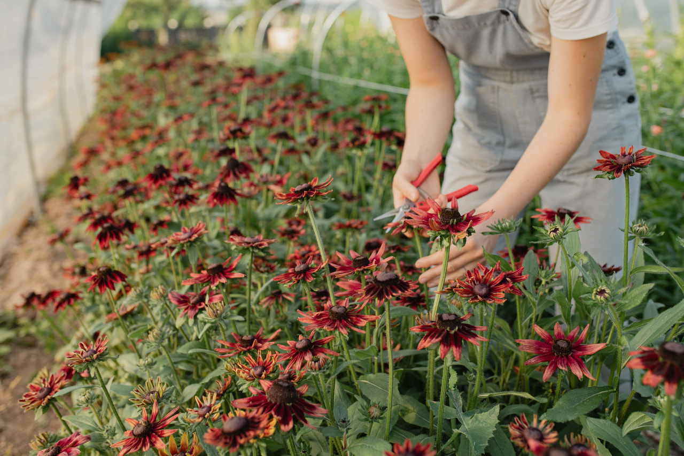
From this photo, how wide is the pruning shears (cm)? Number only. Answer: 5.0
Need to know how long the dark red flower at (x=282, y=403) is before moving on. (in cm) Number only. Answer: 10.2
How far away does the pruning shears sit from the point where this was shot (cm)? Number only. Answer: 113.1
